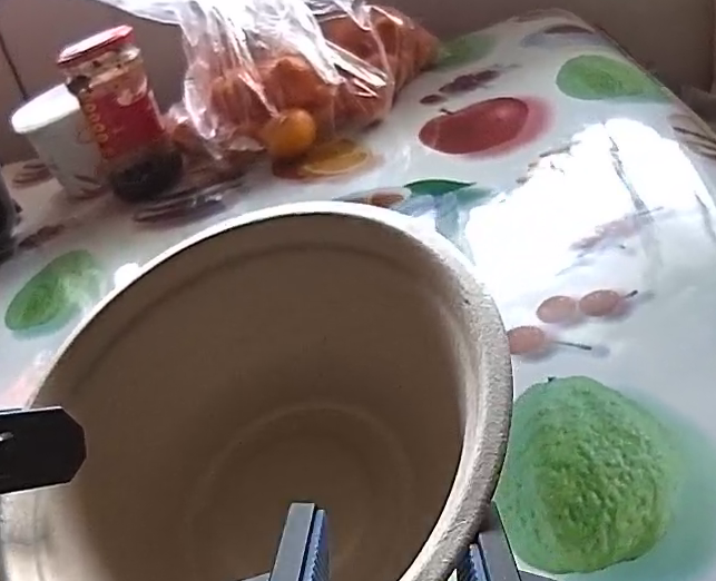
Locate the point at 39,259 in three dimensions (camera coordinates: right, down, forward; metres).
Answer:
(-0.255, -0.028, 0.509)

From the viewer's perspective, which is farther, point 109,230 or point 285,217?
point 109,230

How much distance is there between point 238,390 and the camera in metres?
0.188

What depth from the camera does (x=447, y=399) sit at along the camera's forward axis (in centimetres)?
14.8

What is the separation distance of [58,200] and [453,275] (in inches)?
21.92

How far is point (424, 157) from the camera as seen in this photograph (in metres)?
0.472

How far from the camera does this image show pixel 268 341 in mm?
185

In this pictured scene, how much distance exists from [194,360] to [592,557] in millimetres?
146

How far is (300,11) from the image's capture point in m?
0.522

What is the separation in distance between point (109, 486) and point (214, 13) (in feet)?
1.473

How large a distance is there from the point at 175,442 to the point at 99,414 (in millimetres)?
23

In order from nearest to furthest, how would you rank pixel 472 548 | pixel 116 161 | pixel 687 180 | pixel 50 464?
pixel 472 548 < pixel 50 464 < pixel 687 180 < pixel 116 161

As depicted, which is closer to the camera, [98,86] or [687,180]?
[687,180]

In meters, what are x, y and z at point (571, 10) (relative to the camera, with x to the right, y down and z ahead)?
(0.228, -0.309, 0.678)

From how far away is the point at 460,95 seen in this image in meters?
0.546

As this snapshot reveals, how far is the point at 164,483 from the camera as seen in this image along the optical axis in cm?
18.1

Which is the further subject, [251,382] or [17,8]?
[17,8]

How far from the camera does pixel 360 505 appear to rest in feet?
0.531

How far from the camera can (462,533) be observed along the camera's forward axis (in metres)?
0.104

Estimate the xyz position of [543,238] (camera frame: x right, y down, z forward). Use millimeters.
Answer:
(99, -29, 358)

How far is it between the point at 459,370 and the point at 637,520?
12.4cm

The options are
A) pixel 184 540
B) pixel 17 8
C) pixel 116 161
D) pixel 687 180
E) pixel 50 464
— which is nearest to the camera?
pixel 50 464

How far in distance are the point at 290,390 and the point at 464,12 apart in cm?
61.1
